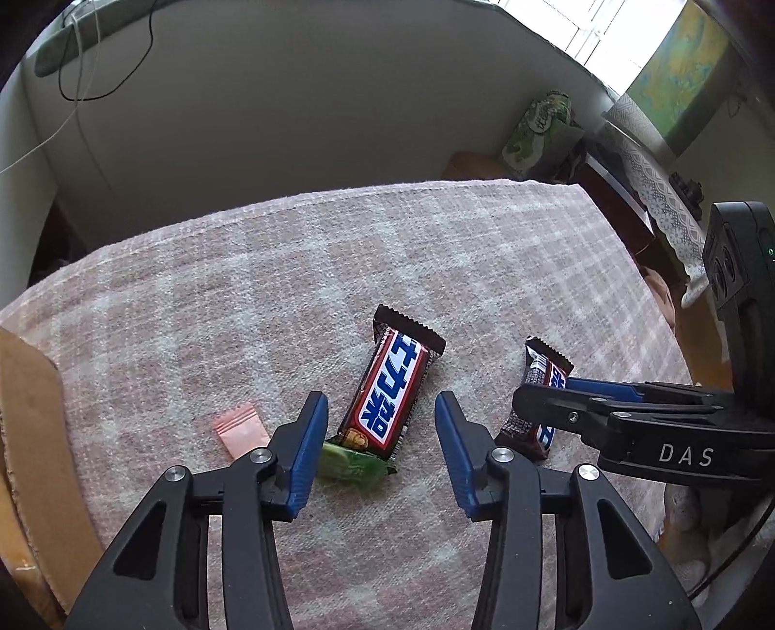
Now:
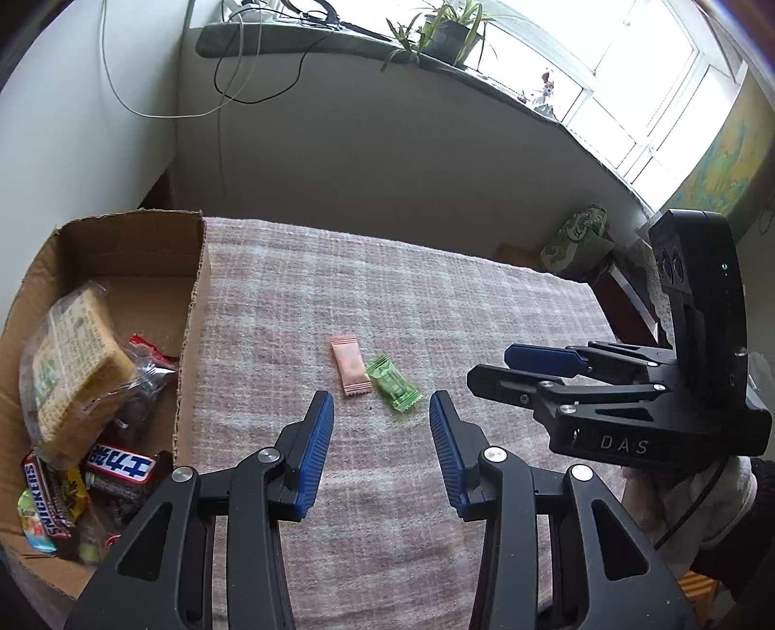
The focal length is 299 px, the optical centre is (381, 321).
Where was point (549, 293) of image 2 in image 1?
[541, 210]
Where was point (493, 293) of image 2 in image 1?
[467, 233]
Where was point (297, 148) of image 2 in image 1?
[176, 118]
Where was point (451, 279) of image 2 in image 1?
[396, 230]
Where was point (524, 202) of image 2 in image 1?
[472, 99]
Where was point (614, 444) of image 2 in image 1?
on the gripper
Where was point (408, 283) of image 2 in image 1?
[324, 264]
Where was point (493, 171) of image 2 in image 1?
[426, 71]
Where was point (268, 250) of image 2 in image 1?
[109, 296]
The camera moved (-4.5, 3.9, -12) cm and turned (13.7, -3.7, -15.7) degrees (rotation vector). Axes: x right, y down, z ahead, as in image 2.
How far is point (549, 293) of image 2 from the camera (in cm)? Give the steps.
In image 1: (541, 210)
Lens distortion: too large to triangulate
Depth ≈ 38.6 cm
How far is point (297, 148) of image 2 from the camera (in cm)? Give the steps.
In image 1: (176, 118)
Lens distortion: too large to triangulate
Depth ≈ 53.7 cm
